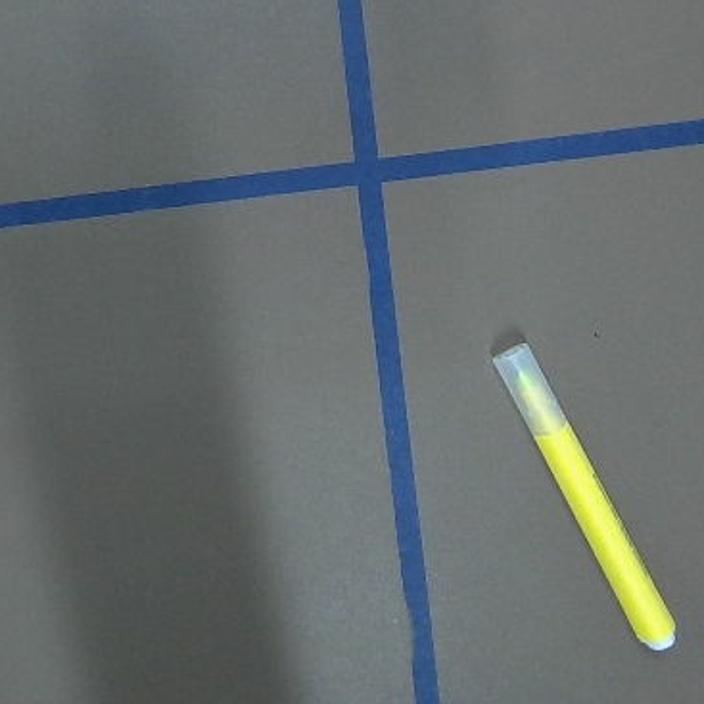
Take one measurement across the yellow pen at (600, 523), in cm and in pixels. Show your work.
Actual span: about 13.7 cm
Edges: (509, 350), (666, 649)
Apparent span = sqrt((666 - 509)^2 + (649 - 350)^2) = 338 px
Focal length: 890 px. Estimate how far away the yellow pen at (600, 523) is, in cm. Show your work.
Depth = focal length * actual span / apparent span = 890 * 13.7 / 338 = 36.1 cm
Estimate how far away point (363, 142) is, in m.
0.374
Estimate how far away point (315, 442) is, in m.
0.376
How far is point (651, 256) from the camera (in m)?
0.368
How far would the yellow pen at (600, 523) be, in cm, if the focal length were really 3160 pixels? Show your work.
Depth = focal length * actual span / apparent span = 3160 * 13.7 / 338 = 128.1 cm
